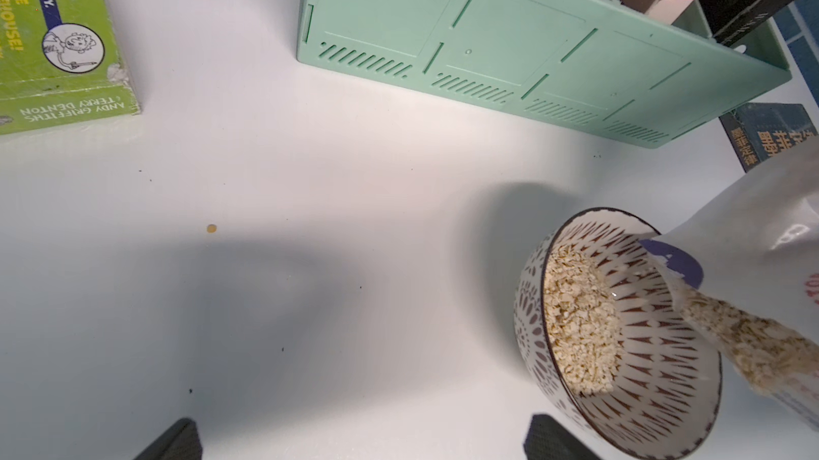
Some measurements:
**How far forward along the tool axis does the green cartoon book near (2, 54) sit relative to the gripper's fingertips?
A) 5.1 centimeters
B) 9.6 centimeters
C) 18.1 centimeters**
B

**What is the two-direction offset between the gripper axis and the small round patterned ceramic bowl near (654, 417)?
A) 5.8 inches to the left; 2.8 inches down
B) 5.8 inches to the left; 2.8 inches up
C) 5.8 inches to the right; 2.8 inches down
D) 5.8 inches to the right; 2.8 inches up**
C

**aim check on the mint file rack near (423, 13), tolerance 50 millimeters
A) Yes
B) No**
B

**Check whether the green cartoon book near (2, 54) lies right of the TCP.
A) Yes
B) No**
B

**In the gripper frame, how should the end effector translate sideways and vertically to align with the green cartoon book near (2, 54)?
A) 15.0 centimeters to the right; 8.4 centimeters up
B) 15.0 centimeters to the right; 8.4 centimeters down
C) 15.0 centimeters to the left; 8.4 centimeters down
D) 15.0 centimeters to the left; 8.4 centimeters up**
D

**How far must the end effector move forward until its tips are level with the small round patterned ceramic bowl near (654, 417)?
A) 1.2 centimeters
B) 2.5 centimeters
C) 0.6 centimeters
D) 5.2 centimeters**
D

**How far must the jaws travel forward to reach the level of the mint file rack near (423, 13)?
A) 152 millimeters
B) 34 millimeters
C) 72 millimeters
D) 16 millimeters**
A

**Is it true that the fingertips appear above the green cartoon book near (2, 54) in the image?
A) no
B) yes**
A

